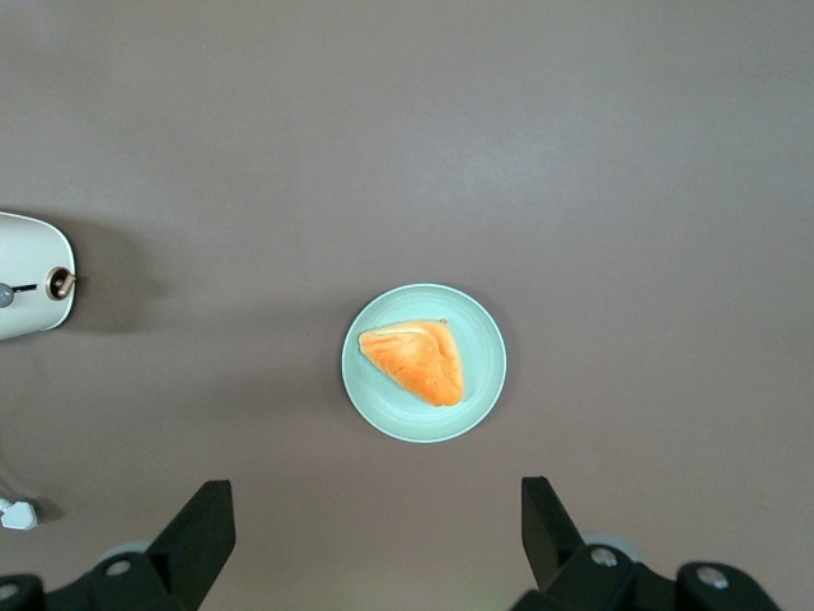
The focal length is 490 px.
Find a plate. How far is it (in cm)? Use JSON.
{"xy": [400, 414], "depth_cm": 61.4}
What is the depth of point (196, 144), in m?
0.579
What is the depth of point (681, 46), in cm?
55.9
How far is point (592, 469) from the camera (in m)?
0.636
